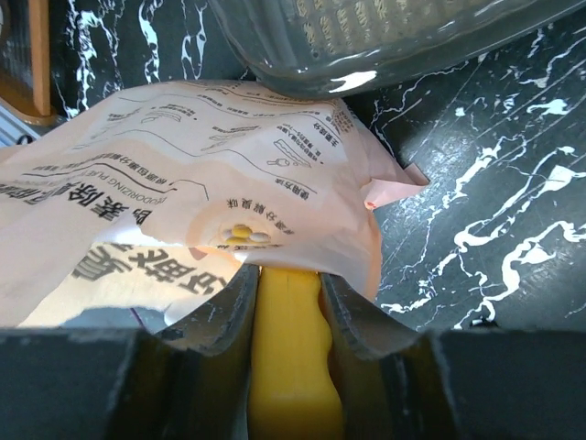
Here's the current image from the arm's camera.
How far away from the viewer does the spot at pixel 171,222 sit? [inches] 5.5 in
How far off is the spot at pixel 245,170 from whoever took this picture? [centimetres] 16.3 cm
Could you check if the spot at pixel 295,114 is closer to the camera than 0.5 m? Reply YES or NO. YES
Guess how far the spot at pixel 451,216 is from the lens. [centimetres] 28.8 cm
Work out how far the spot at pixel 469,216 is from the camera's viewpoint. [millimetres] 282 mm
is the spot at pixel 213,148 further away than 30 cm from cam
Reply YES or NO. NO
